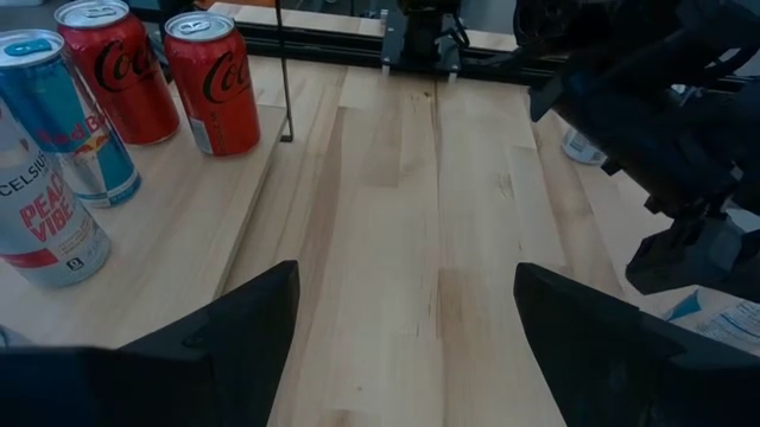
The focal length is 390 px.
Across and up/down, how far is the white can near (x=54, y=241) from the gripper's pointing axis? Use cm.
left 23.2, down 4.7
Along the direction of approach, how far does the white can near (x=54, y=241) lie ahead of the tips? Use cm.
13.7
